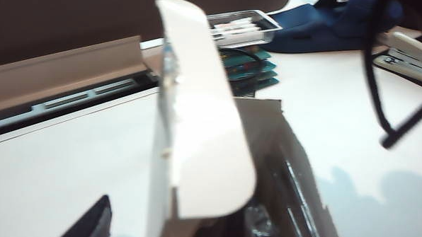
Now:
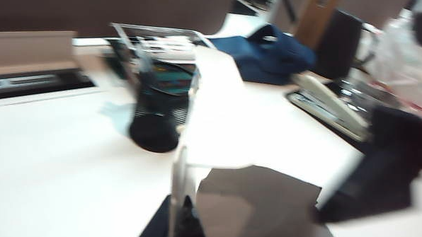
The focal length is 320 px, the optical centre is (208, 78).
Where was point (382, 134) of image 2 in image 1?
moved
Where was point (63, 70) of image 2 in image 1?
[135, 74]
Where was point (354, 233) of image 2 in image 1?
out of view
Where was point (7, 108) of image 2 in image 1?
[91, 116]
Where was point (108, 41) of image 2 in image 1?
hidden
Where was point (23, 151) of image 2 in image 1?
[107, 152]
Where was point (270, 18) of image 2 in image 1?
out of view
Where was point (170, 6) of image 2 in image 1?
out of view
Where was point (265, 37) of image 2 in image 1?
out of view
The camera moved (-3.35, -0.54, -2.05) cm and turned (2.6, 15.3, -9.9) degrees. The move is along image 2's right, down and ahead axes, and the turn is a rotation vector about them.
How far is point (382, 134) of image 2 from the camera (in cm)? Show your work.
Match in image 1: it moved, so can't triangulate
Depth by eye ≈ 19.3 cm
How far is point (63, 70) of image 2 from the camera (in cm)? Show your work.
Match in image 1: (135, 74)
Lens distortion: small
Corrected for the turn = (135, 74) rotated by (-2.6, -15.3, 9.9) degrees = (38, 67)
Shift in x = 38 - 63 = -25 px
Pixels from centre = 38 - 208 = -170 px
Depth = (focal length * move right - pixels from centre * move ahead) / shift = (320 * (-3.35) - (-170) * (-2.05)) / (-25) = (-1072 - 348.5) / (-25) = -1420.5 / (-25) = 56.8 cm
